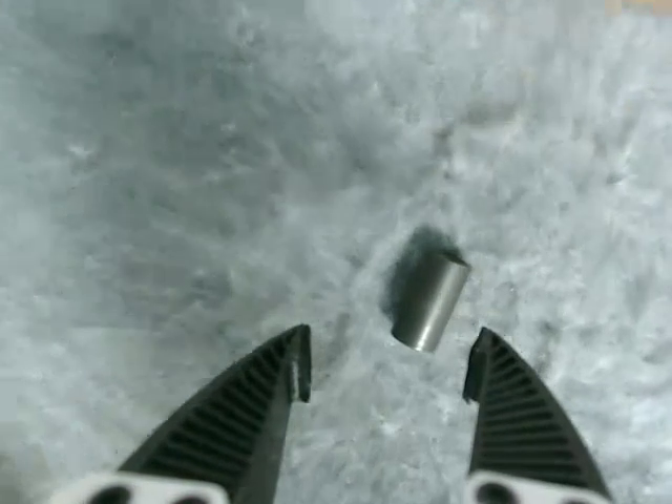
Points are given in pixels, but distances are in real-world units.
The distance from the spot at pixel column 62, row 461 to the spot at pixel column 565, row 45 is 0.254 m.
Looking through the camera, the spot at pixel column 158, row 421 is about 0.194 m away.
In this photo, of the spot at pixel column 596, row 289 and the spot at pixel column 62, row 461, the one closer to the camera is the spot at pixel column 596, row 289.
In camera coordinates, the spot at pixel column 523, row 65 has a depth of 0.157 m.
